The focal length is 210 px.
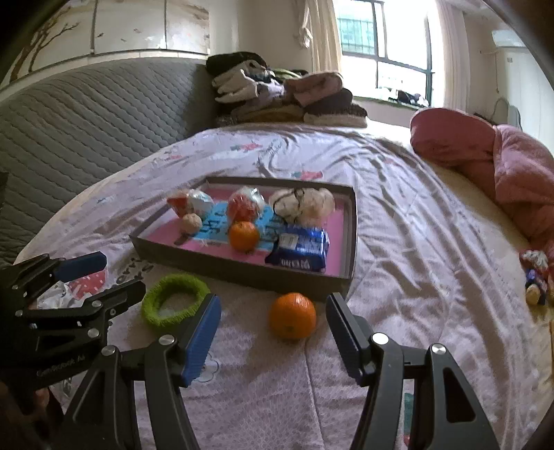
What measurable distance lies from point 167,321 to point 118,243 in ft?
0.79

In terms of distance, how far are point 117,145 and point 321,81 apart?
1.12m

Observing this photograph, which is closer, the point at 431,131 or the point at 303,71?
the point at 431,131

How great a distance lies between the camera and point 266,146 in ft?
2.12

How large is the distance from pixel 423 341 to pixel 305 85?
51.88 inches

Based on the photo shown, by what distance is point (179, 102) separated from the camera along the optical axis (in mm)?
938

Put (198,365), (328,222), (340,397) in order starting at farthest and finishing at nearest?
(328,222)
(340,397)
(198,365)

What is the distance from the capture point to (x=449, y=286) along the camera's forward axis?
7.49 inches

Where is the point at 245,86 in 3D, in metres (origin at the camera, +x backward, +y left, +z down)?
(-1.075, 0.186, -0.992)

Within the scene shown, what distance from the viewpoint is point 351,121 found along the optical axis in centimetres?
102.7

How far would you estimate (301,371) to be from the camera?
0.15 meters

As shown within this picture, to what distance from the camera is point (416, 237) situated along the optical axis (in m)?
0.26

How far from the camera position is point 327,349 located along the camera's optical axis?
0.532 ft

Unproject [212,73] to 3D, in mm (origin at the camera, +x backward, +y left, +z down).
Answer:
(-1120, 449, -1214)

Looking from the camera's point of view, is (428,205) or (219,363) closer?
(219,363)

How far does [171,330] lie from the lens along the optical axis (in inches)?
6.39

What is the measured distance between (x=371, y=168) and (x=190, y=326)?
0.55m

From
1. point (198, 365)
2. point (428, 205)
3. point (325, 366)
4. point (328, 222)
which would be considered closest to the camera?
point (198, 365)

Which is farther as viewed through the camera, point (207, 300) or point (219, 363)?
point (219, 363)

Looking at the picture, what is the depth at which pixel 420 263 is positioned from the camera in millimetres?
221

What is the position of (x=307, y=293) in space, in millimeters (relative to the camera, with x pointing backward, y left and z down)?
(-204, -32, 50)

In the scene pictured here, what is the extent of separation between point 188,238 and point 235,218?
8.2 centimetres

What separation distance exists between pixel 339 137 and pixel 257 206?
623 mm
